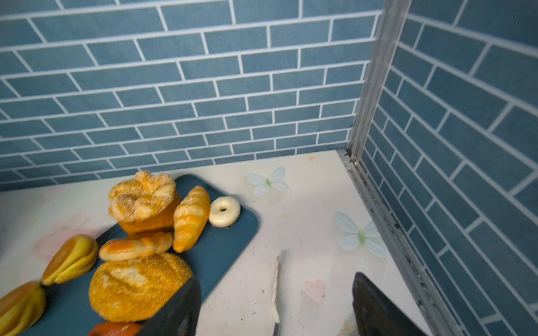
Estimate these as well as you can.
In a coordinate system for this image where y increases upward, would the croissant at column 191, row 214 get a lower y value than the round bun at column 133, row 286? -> no
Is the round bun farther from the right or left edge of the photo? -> right
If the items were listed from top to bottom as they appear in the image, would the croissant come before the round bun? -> yes
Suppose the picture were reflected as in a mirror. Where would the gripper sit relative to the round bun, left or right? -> left
